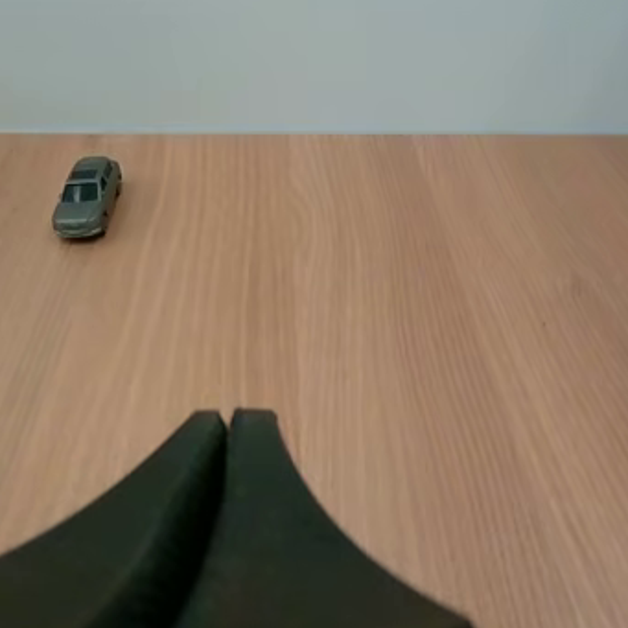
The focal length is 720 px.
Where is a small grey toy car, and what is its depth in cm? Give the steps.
Pixel: (83, 209)
Edges: (62, 189), (112, 208)
Apparent size = √((112 − 62)² + (208 − 189)²) = 53 px
True size ≈ 2.8 cm
Distance = focal length × true size / apparent size = 720 × 2.8 / 53 = 38.0 cm
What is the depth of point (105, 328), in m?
0.321
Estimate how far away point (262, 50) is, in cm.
45.2
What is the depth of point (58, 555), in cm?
6.4
